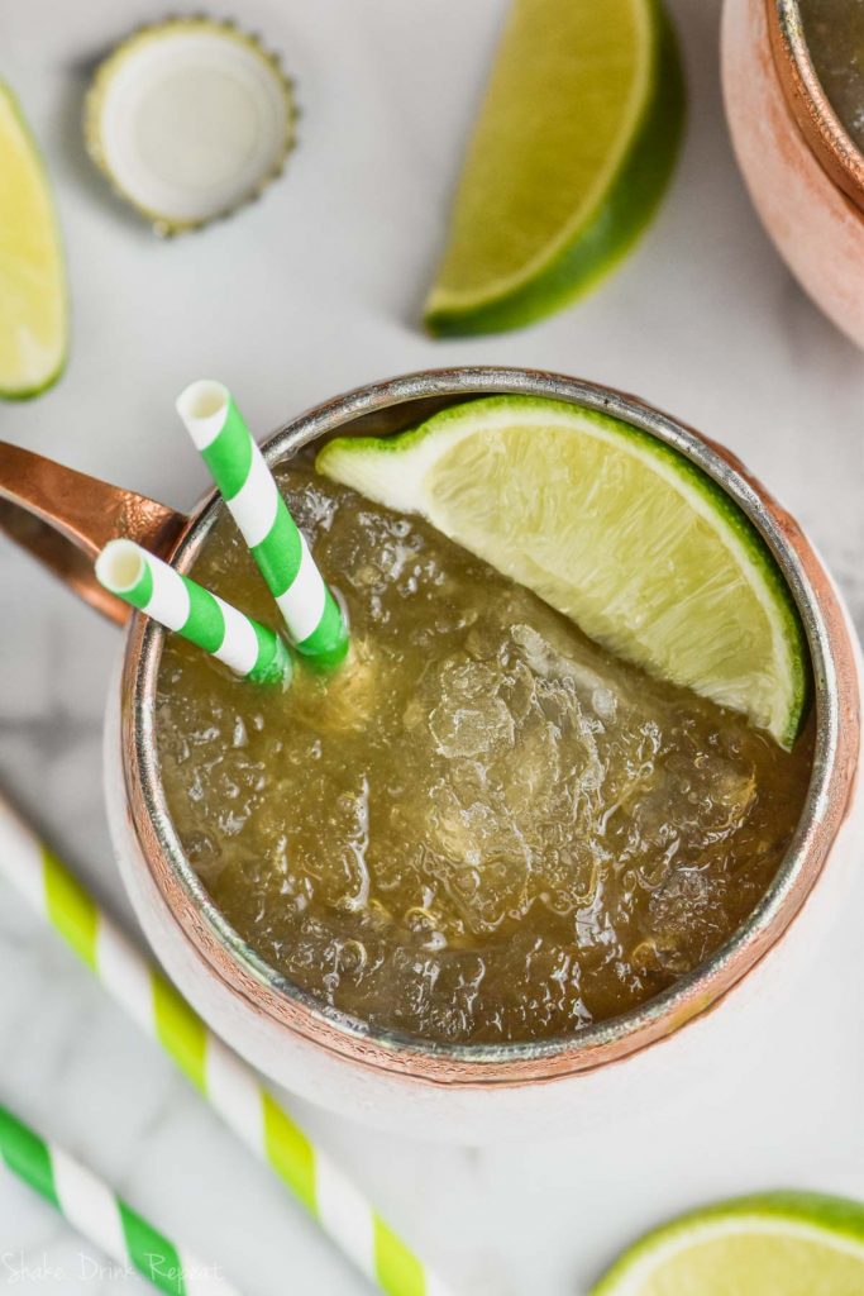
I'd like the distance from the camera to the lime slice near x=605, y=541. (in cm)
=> I'd say 27.0 cm.
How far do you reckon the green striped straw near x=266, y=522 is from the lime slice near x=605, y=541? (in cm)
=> Straight line: 4.9 cm.
